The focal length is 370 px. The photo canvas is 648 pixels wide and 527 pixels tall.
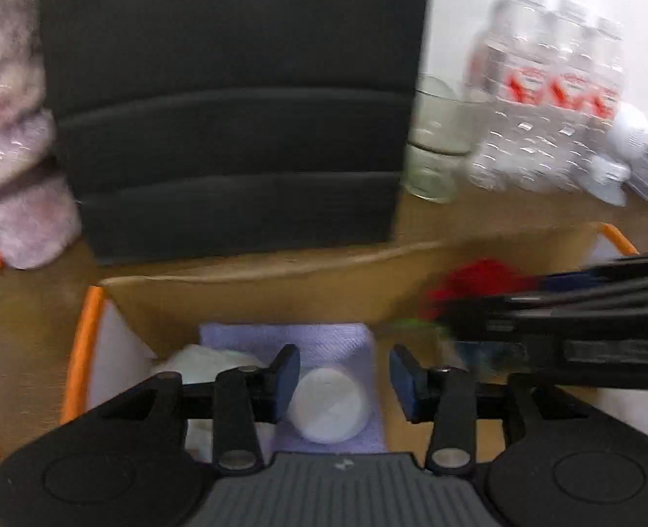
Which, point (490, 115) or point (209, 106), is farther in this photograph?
point (490, 115)

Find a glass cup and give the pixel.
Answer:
(438,141)

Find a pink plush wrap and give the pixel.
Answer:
(6,131)

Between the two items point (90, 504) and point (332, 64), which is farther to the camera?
point (332, 64)

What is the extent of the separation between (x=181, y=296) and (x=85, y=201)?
137 millimetres

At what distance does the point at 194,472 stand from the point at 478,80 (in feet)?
1.242

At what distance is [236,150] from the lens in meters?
0.234

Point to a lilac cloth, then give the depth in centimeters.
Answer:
[332, 346], 20.4 centimeters

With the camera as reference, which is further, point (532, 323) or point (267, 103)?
point (267, 103)

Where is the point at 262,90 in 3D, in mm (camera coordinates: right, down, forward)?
(-39, -108, 208)

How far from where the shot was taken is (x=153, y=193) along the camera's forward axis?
0.796 ft

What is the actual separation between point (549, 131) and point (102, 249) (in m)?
0.452

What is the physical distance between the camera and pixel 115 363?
5.95 inches

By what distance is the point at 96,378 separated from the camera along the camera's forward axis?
0.428ft

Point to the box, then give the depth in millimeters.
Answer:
[250,297], 188 millimeters

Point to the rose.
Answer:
[470, 280]

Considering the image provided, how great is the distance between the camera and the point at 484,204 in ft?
1.140

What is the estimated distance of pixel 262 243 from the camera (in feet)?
0.929

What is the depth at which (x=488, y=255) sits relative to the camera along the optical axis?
0.202 metres

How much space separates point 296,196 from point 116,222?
0.467ft

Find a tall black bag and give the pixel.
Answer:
(235, 97)

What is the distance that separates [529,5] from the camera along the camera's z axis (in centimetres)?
23.9

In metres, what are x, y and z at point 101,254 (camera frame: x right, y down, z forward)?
(-0.186, -0.007, 0.263)
